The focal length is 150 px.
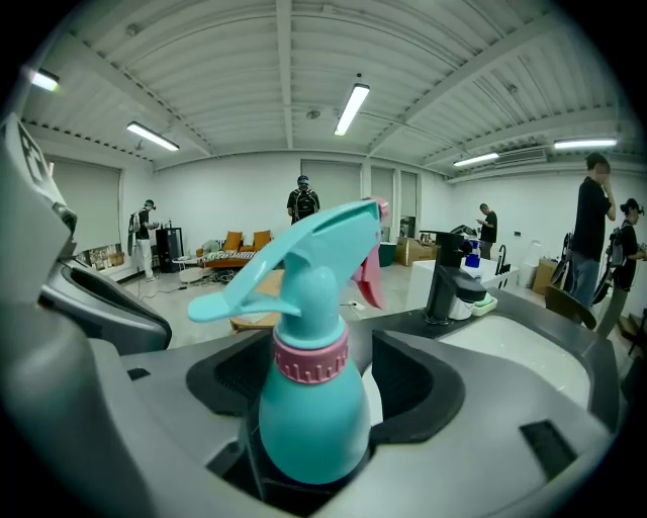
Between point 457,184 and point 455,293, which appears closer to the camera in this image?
point 455,293

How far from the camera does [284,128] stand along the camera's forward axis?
239.3 centimetres

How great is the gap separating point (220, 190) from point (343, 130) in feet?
9.52

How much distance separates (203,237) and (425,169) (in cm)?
622.8

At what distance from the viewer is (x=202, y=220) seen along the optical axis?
3.04 metres

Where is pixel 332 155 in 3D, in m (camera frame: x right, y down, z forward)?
(0.240, -2.452, 3.280)

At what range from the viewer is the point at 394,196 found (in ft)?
12.29

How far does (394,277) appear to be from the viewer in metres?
2.54

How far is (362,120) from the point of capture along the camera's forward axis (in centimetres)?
218.6

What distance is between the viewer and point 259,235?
126.39 inches

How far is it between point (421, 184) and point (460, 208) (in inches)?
61.76

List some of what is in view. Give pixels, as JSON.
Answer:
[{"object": "teal spray bottle", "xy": [309, 405]}]

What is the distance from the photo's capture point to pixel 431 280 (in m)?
1.20

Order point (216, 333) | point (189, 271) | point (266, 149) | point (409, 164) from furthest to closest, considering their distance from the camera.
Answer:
point (409, 164)
point (266, 149)
point (189, 271)
point (216, 333)

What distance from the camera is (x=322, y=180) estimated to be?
3.47 meters

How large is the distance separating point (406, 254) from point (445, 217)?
2407 millimetres

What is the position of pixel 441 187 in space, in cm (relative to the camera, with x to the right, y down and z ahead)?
(365.7, -212.9, 374.9)

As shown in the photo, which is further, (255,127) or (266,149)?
(266,149)
